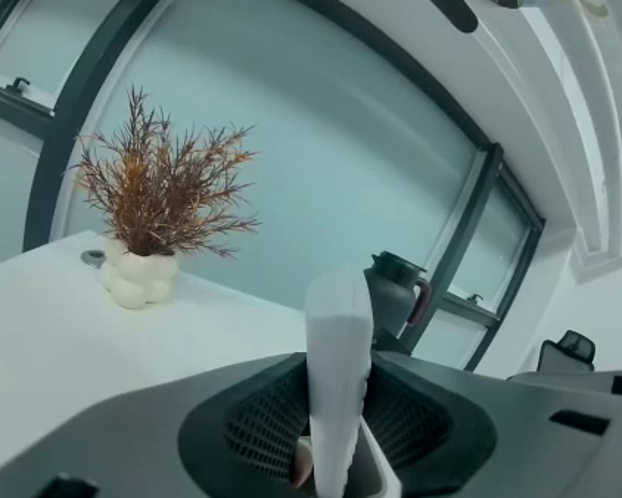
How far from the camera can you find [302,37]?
2.125 ft

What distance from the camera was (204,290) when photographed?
40.6 centimetres

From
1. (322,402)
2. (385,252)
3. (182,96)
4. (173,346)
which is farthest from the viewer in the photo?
(182,96)

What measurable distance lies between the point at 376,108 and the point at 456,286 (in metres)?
1.054

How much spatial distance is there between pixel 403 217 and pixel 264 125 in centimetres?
68.3

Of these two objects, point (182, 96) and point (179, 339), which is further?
point (182, 96)

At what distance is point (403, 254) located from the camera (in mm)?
979

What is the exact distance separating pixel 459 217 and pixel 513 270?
85.9 cm

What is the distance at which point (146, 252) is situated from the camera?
0.257 meters

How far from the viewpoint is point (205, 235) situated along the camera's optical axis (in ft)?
0.994

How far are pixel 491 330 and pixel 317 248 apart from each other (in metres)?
1.522

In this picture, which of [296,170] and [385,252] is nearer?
[385,252]

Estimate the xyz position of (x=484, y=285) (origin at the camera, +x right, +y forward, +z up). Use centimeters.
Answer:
(114.3, 121.6, -25.2)

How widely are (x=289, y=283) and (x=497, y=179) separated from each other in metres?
1.275

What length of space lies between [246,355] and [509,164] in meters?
1.539

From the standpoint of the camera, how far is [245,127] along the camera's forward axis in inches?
27.36

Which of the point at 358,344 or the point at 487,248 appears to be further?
the point at 487,248

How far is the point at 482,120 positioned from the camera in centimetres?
79.8

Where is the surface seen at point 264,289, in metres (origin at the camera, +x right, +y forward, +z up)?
(-0.179, 0.847, -0.156)

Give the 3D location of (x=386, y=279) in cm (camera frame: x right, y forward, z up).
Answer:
(14.5, 40.9, -5.9)

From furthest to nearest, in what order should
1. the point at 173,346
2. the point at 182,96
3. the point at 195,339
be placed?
the point at 182,96 → the point at 195,339 → the point at 173,346

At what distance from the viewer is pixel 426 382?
0.067 metres

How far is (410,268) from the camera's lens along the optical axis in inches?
15.90
